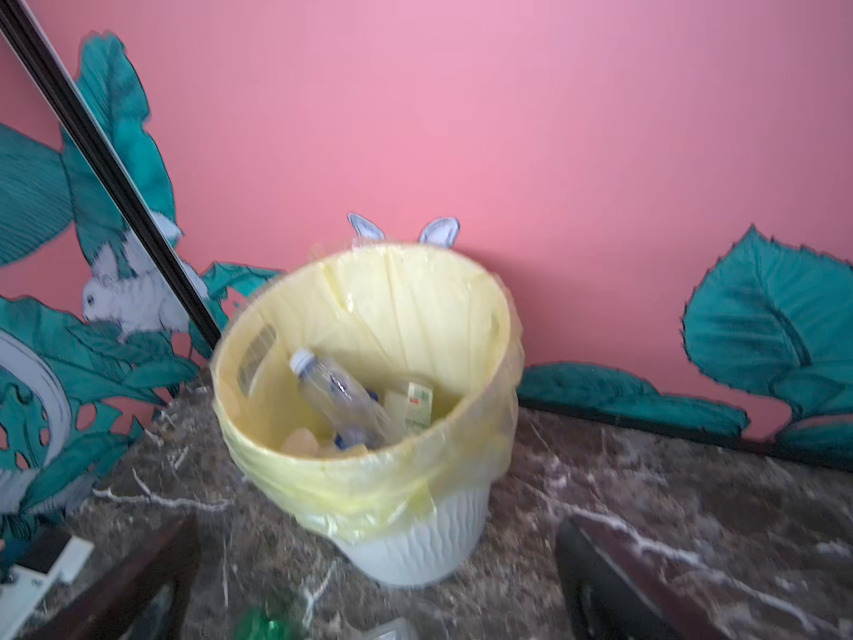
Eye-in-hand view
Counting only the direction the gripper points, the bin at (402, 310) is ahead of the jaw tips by 35.2 centimetres.
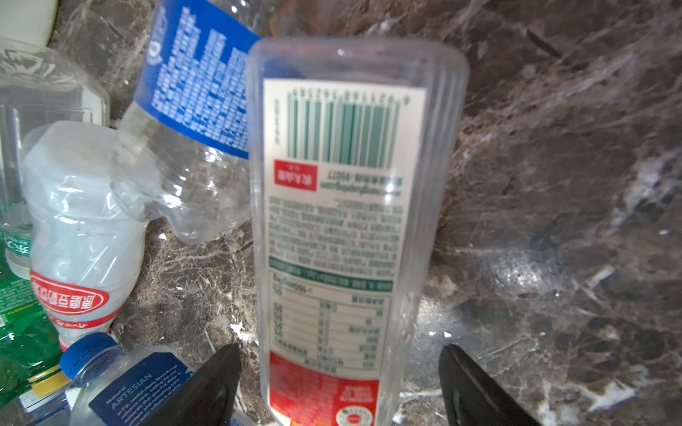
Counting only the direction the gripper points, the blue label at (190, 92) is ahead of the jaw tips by 3.3 centimetres.
